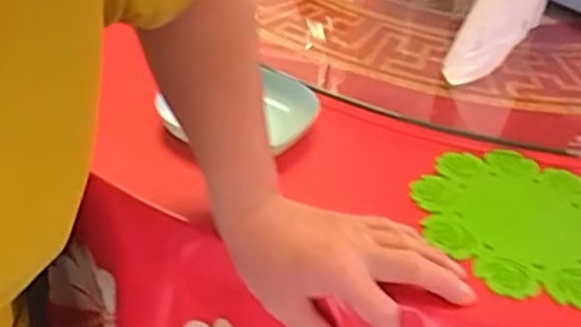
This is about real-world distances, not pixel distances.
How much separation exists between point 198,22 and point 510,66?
1.462 ft

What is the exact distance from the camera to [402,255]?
44.7 cm

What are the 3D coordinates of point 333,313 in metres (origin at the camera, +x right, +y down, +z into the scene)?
(0.029, 0.102, 0.465)

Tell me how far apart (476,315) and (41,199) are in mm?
310

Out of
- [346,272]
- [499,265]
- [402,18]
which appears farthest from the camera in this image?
[402,18]

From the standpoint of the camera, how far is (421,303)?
1.484ft

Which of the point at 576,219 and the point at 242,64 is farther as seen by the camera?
the point at 576,219

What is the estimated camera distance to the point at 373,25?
78.5 centimetres

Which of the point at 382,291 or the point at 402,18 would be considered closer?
the point at 382,291

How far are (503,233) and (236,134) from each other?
22.3cm

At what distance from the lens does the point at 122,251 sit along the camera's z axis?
1.772 feet

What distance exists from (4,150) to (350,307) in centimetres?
27.3

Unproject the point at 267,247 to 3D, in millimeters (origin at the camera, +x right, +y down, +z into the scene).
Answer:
(-15, 55, 447)

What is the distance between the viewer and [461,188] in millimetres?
558

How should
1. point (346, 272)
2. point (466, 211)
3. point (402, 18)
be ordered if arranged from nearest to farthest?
point (346, 272) → point (466, 211) → point (402, 18)

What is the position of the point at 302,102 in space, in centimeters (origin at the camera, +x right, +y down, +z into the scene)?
(1.0, -5.4, 59.9)

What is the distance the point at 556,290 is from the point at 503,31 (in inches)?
12.18

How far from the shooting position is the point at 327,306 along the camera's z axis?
46.5cm

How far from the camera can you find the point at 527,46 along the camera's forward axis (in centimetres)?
79.9

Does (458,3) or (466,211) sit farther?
(458,3)

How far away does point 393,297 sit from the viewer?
44.7 cm

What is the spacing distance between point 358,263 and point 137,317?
0.203 meters

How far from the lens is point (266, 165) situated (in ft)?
1.499
